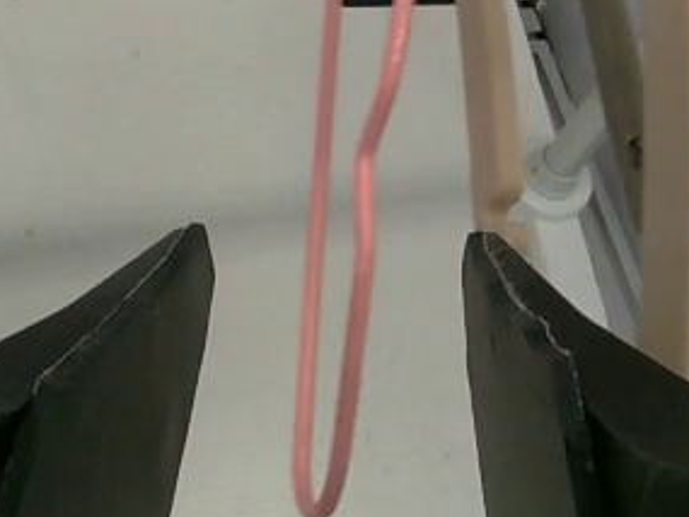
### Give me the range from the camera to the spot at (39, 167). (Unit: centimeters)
Estimated at 53.1 centimeters.

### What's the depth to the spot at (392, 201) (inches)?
Close to 23.0 inches.

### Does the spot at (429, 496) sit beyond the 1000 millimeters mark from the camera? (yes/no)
No.

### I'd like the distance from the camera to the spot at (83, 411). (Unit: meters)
The spot at (83, 411) sits about 0.086 meters away.

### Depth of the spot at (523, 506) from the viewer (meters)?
0.103 meters or so.

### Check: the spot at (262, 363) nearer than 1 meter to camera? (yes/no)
Yes.

